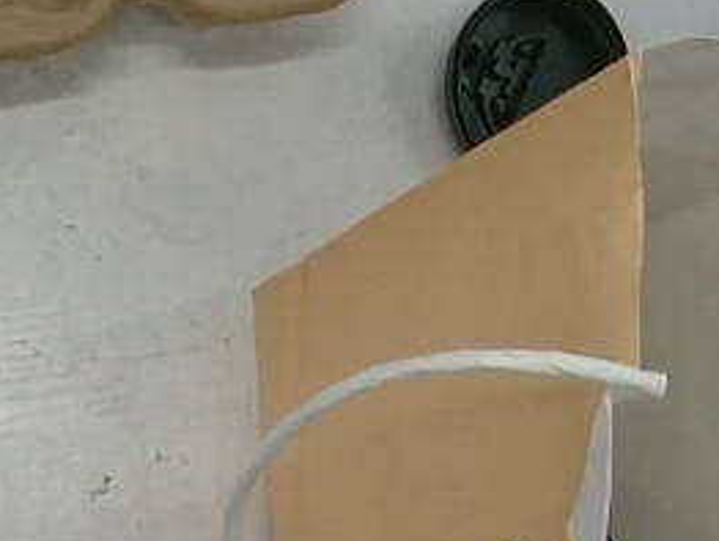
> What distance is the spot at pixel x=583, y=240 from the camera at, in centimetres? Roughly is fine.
23 cm
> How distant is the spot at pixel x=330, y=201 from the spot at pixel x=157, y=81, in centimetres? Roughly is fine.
9 cm
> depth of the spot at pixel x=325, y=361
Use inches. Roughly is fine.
15 in
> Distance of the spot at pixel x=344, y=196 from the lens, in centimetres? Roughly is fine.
49 cm
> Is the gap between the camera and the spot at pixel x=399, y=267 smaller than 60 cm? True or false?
true
